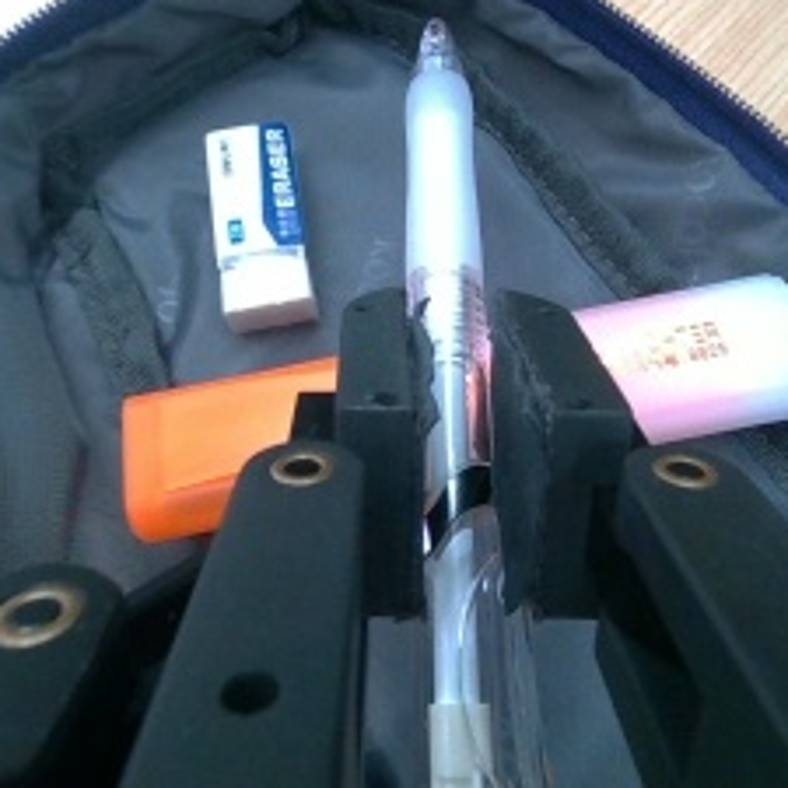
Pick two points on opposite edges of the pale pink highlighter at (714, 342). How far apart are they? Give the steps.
Real size ≈ 2.4 cm
Endpoints: (704, 288), (732, 429)
Size in pixels = √((732 − 704)² + (429 − 288)²) = 144 px
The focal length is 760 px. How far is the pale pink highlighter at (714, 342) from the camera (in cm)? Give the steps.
Depth = focal length × real size / size in pixels = 760 × 2.4 / 144 = 12.7 cm
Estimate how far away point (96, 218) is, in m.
0.164
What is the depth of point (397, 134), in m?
0.166
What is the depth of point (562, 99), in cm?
16.1
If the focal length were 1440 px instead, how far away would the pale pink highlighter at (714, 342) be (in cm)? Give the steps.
Depth = focal length × real size / size in pixels = 1440 × 2.4 / 144 = 24.0 cm
